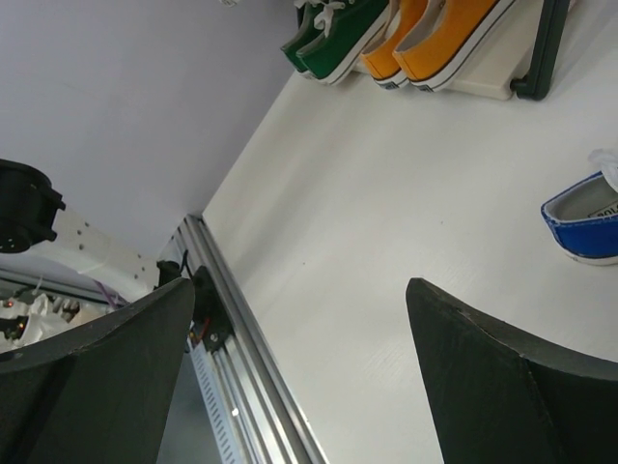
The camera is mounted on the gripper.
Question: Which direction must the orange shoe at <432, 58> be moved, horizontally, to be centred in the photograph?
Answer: left

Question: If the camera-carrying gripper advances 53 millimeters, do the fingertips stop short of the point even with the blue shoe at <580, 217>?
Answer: yes

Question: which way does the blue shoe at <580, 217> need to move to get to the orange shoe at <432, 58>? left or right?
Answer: left

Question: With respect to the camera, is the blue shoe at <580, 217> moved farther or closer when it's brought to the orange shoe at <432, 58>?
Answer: farther

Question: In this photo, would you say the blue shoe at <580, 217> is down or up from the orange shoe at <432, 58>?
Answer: down

